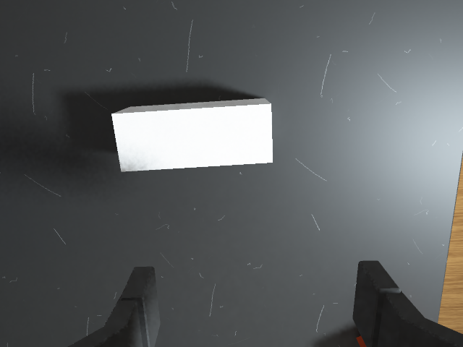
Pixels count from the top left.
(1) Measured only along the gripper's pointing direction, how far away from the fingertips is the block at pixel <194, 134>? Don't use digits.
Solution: Three inches
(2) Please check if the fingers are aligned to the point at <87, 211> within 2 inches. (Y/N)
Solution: N
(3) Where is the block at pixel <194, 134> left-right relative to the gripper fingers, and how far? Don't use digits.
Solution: Left by one inch
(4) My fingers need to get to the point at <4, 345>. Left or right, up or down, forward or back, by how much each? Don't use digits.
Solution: Left by seven inches, then down by five inches, then forward by four inches
